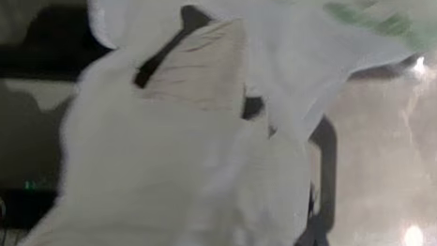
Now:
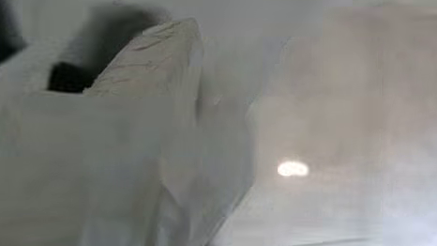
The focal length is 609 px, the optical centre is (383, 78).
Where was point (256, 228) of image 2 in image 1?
out of view
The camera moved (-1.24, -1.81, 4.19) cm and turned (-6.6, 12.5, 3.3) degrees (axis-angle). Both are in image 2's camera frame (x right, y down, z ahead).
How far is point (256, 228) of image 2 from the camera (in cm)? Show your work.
Same point in image 1: out of view, so can't triangulate
Estimated depth: about 78.8 cm
